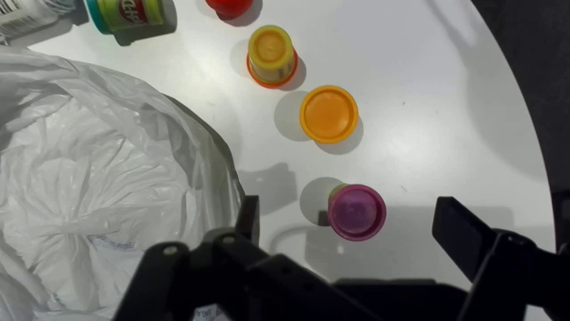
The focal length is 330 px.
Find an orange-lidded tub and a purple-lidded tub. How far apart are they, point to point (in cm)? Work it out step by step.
Orange-lidded tub: at (329, 114), depth ≈ 28.2 cm
Purple-lidded tub: at (357, 212), depth ≈ 28.2 cm
Difference in the image plane ≈ 8.8 cm
Depth difference = 28.2 - 28.2 = 0.0 cm
Straight-line distance = sqrt(difference in the image plane^2 + depth difference^2) = sqrt(8.8^2 + 0.0^2) = 8.8 cm
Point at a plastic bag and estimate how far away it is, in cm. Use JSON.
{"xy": [200, 155], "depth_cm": 28.0}
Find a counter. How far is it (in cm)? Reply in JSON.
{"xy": [423, 155], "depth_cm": 33.8}
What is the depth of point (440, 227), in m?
0.15
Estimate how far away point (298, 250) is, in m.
0.35
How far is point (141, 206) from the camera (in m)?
0.34
